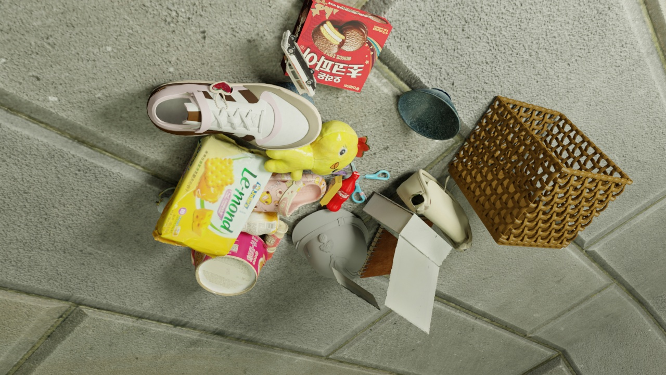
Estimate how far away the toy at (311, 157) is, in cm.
93.3
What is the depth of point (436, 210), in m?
1.060
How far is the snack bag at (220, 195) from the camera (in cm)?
92.4
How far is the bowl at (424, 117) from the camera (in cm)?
96.4
